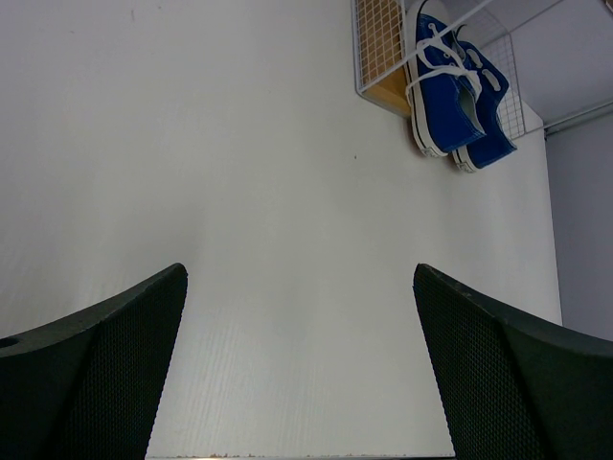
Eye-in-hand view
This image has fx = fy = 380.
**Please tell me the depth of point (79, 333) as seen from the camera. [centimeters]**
It's 8.5 cm away.

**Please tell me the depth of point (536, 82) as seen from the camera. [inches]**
Roughly 31.5 in from the viewpoint.

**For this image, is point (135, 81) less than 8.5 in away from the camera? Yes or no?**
no

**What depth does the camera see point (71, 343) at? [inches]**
That's 3.2 in.

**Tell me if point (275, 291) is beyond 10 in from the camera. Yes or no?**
yes

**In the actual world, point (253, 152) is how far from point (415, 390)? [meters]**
Roughly 0.321 m.

